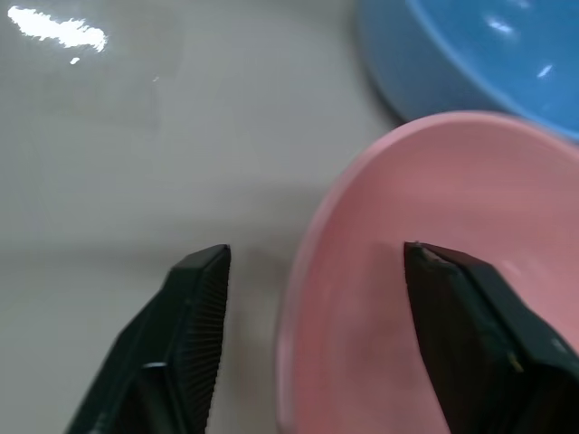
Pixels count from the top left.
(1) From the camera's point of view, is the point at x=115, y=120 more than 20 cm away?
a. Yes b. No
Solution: b.
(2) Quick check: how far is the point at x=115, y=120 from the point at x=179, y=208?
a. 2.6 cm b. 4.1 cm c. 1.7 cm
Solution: b.
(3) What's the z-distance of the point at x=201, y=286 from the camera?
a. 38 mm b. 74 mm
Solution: b.
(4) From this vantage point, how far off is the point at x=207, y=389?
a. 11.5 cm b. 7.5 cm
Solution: b.
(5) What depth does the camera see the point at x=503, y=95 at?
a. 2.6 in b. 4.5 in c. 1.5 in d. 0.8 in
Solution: b.
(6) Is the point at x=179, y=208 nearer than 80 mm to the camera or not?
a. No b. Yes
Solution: a.
